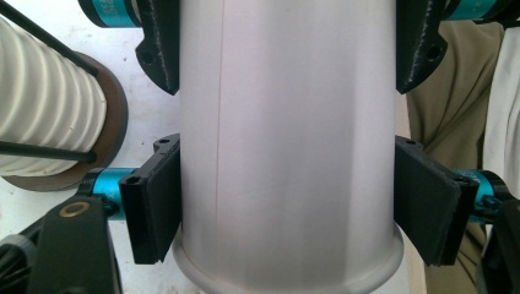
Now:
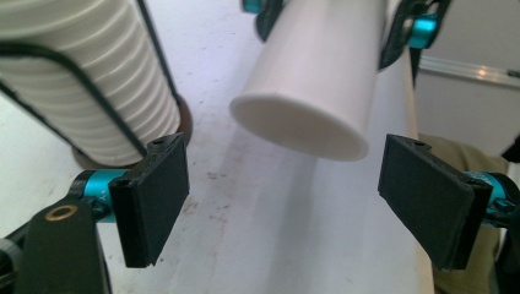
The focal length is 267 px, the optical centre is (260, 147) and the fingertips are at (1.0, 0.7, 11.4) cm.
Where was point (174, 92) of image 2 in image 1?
[87, 64]
